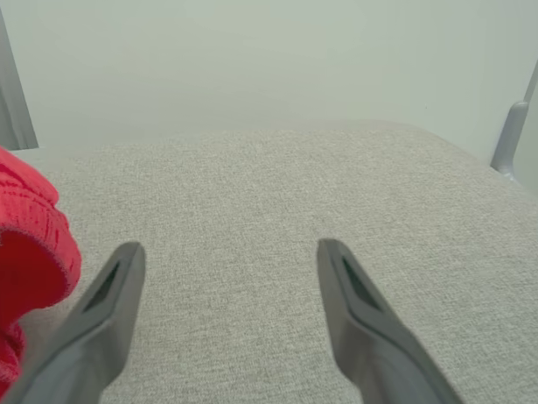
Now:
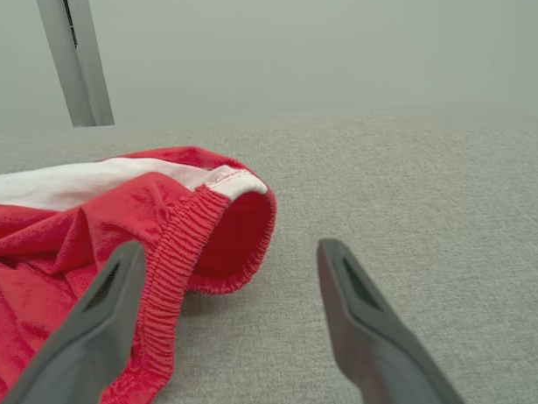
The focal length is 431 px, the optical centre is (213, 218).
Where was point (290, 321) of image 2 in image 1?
[179, 332]
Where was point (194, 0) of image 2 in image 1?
[114, 24]
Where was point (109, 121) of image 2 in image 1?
[33, 144]
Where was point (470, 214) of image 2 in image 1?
[351, 223]
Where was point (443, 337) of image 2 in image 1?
[315, 337]
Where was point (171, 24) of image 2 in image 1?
[92, 47]
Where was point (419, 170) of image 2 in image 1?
[311, 184]
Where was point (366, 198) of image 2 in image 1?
[261, 212]
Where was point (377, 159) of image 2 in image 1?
[275, 176]
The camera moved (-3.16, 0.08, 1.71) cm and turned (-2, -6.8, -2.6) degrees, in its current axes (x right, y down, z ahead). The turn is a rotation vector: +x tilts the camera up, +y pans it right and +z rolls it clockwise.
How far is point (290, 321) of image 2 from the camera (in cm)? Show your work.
Match in image 1: (179, 332)
Lens distortion: small
Corrected for the turn = (179, 332) rotated by (2, 6.8, 2.6) degrees = (226, 315)
Shift in x = 226 - 290 = -64 px
Pixels from centre = 226 - 213 = 13 px
Depth = (focal length * move right - pixels from centre * move ahead) / shift = (431 * (-3.16) - 13 * 1.71) / (-64) = (-1361.96 - 22.23) / (-64) = -1384.19 / (-64) = 21.6 cm
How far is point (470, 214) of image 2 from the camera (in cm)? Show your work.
Match in image 1: (351, 223)
Lens distortion: small
Corrected for the turn = (351, 223) rotated by (2, 6.8, 2.6) degrees = (410, 216)
Shift in x = 410 - 470 = -60 px
Pixels from centre = 410 - 213 = 197 px
Depth = (focal length * move right - pixels from centre * move ahead) / shift = (431 * (-3.16) - 197 * 1.71) / (-60) = (-1361.96 - 336.87) / (-60) = -1698.83 / (-60) = 28.3 cm
